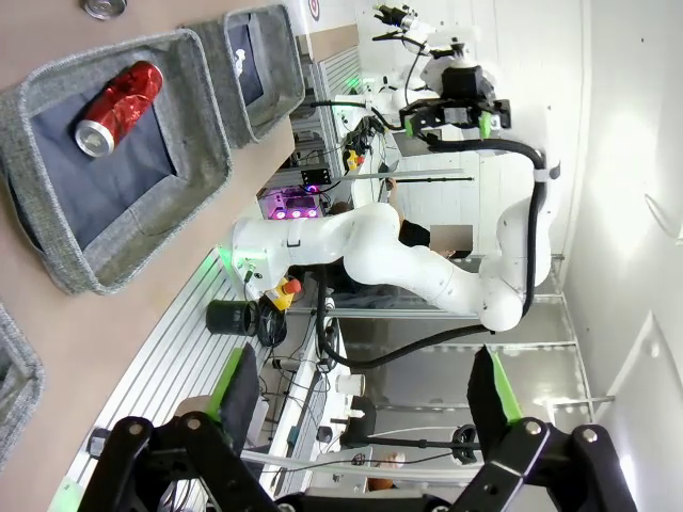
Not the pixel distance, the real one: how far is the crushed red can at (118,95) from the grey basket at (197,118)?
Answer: 14.3 cm
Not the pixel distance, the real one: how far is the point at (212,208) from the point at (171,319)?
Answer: 25.9 cm
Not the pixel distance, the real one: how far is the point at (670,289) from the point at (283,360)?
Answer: 217.2 cm
